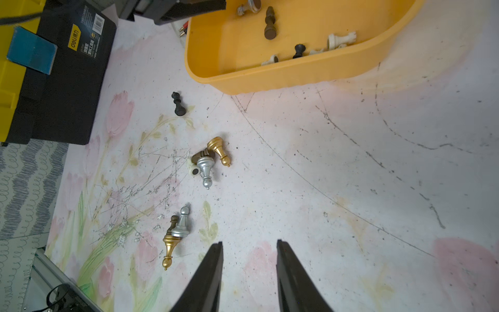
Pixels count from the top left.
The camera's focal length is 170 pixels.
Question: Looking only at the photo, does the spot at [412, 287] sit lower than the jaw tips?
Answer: Yes.

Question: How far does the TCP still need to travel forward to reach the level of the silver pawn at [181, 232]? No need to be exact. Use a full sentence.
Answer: Projected onto the approach axis, the distance from the fingertips to the silver pawn at [181, 232] comes to 11 centimeters.

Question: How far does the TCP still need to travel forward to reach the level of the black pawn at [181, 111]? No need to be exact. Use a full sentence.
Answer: Projected onto the approach axis, the distance from the fingertips to the black pawn at [181, 111] comes to 24 centimeters.

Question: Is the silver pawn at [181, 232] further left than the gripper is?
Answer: yes

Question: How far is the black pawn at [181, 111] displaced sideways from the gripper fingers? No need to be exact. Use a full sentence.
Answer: The side offset from the fingertips to the black pawn at [181, 111] works out to 12 centimeters left.

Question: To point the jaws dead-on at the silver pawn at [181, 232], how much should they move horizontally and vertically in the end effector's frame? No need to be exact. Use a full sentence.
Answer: To center the silver pawn at [181, 232] on the tool axis, the gripper moves 10 centimeters left and 12 centimeters down.

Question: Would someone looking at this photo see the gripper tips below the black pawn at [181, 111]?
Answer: Yes.

